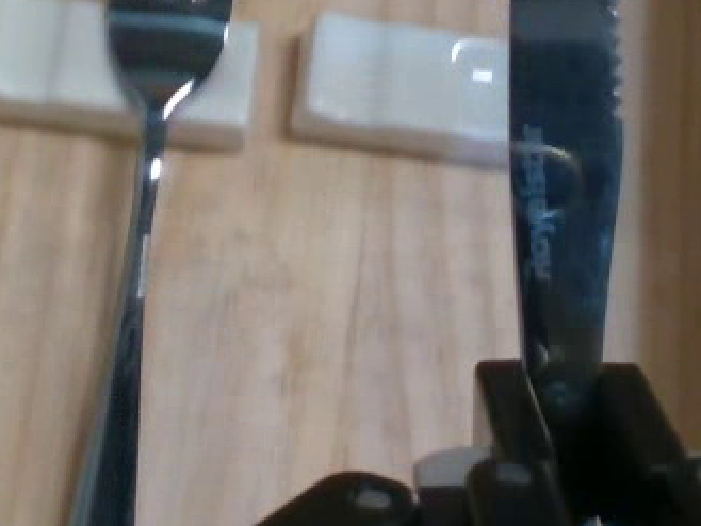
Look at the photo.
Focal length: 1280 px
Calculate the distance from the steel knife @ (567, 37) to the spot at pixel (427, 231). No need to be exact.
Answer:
18 centimeters
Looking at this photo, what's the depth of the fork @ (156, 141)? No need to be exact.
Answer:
33 centimeters
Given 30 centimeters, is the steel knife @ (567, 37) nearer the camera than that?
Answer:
yes
